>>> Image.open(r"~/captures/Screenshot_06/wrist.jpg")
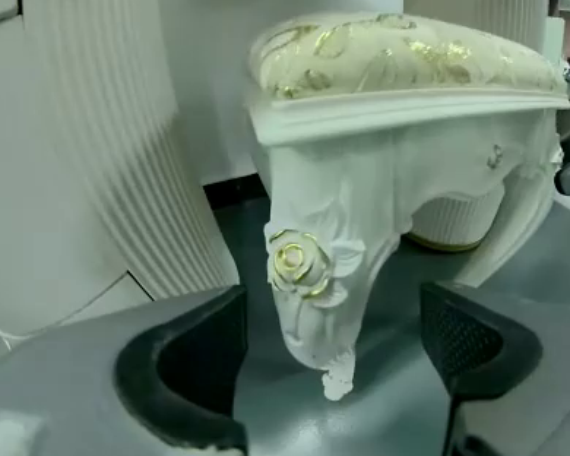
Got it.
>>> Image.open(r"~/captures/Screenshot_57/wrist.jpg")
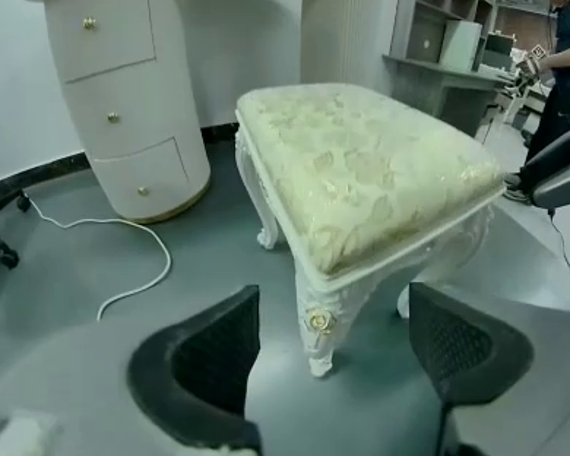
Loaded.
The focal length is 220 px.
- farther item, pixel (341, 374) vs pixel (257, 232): Pixel (257, 232).
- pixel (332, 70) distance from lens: 584 millimetres.
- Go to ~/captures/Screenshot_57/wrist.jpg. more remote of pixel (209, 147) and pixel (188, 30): Pixel (209, 147).
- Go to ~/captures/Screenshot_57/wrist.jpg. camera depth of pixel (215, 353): 77 millimetres.
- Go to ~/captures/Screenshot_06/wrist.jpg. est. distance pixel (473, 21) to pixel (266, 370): 617 millimetres.
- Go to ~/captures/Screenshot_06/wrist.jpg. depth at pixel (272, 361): 355 millimetres.
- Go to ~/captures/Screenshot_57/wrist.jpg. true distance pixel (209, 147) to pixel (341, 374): 1072 millimetres.
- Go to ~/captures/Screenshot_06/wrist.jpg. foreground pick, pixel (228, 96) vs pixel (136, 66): Pixel (136, 66).
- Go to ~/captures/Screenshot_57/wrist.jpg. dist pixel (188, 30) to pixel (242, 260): 957 millimetres.
